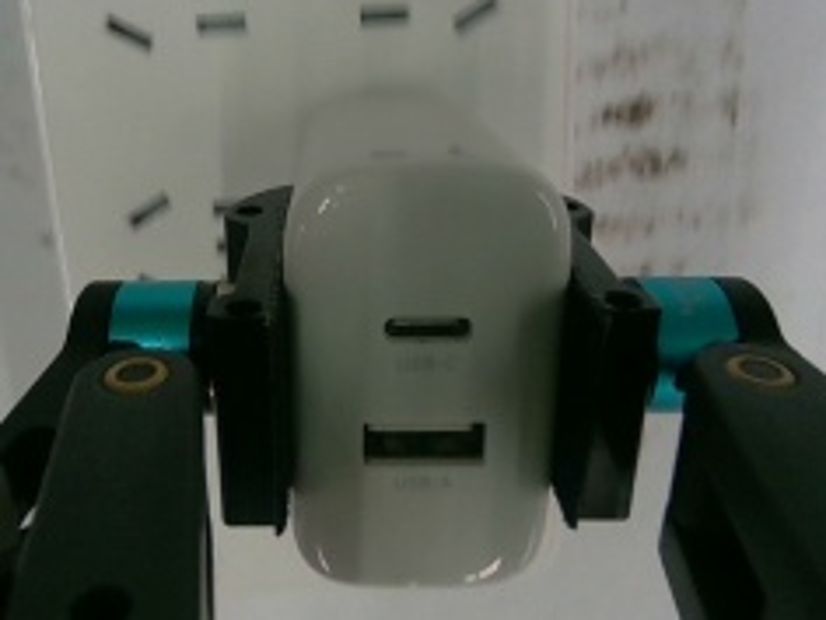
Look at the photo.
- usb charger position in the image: (418, 366)
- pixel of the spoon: Not in frame.
